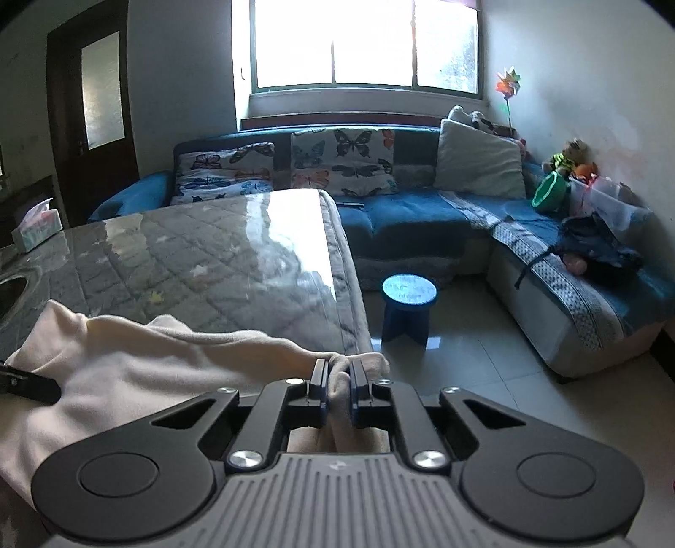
Query: Less than 0.5 m between the lens and point (x=452, y=342)?
Result: nope
Query: What is the range offset of point (x=349, y=111) behind point (x=444, y=211)?
Result: Roughly 0.64 m.
Query: Which is nearer to the camera, would you say: point (x=132, y=404) or point (x=380, y=62)?
Result: Point (x=132, y=404) is closest.
Query: In this picture, how far from the camera is point (x=330, y=165)?
Result: Roughly 1.66 m from the viewpoint.
Query: Estimate how far from the lens point (x=220, y=82) is.
Result: Estimated at 1.55 m.
Query: how far between point (x=330, y=165) and point (x=380, y=62)
Result: About 1.38 m apart.
